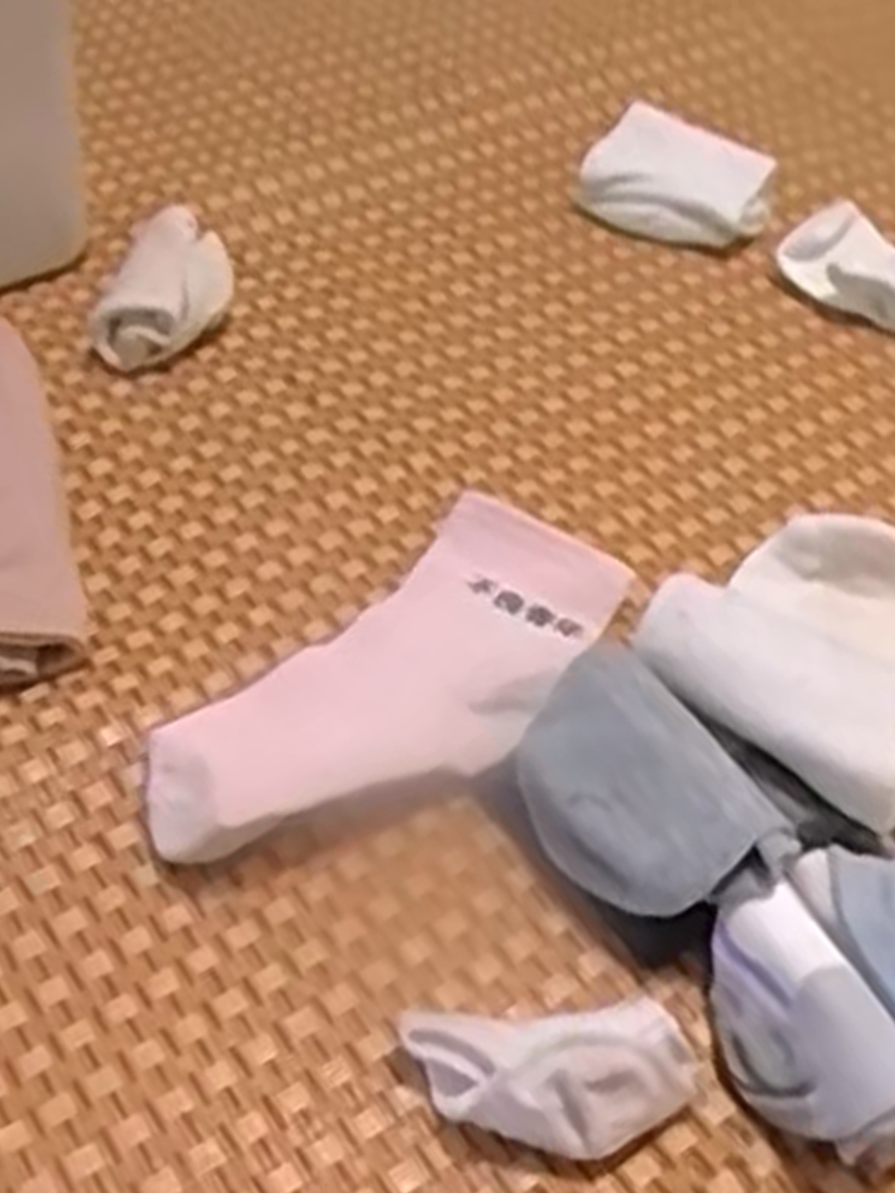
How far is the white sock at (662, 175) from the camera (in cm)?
78.2
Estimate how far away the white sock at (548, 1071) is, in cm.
42.8
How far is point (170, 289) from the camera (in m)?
0.68
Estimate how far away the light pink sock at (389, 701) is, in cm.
54.3
